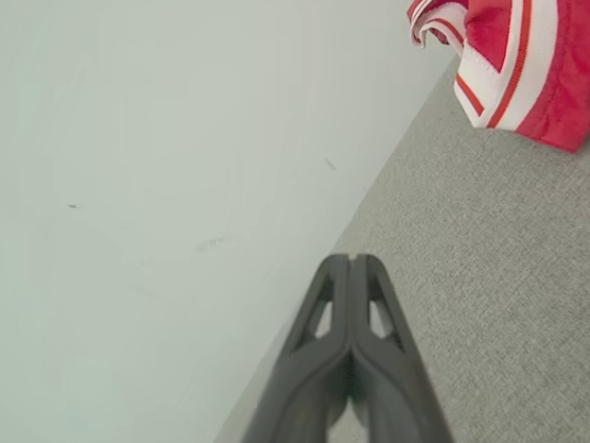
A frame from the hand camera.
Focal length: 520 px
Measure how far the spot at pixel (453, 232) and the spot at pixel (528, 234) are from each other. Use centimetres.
Roughly 6.8 cm.

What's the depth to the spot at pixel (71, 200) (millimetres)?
Roughly 500 mm.

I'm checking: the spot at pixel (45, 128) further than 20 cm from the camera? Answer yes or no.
Yes.

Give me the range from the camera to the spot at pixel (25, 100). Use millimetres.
Roughly 468 mm.

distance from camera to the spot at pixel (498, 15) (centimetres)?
Roughly 19.6 cm.

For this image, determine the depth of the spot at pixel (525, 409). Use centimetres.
Roughly 19.4 cm.

